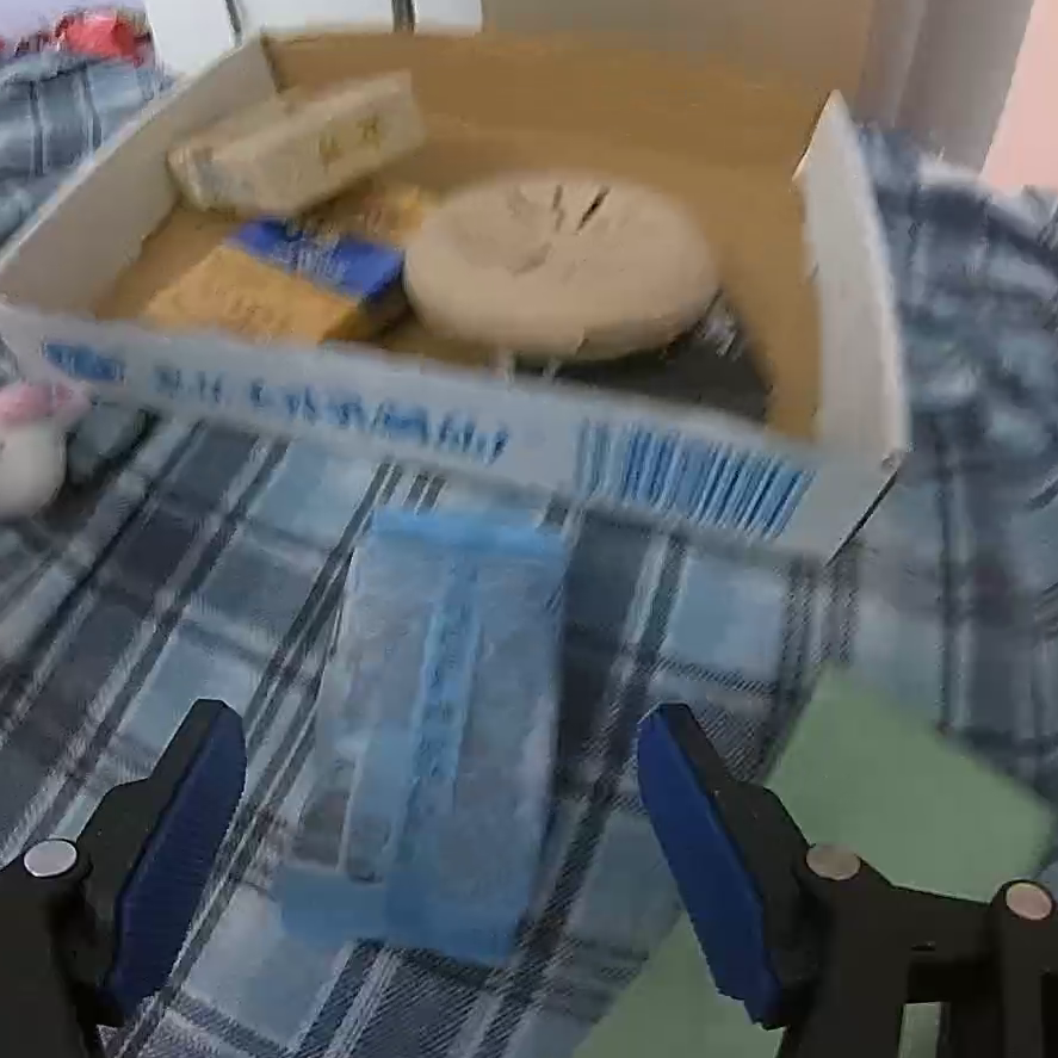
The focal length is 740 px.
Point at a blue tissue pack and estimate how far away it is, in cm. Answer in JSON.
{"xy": [415, 843], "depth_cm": 10.8}
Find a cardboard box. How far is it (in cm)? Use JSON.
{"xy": [713, 138], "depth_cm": 24.1}
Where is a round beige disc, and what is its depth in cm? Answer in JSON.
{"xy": [581, 267], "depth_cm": 16.3}
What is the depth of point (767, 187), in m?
0.238
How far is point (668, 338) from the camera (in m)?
0.158
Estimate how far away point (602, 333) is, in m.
0.152
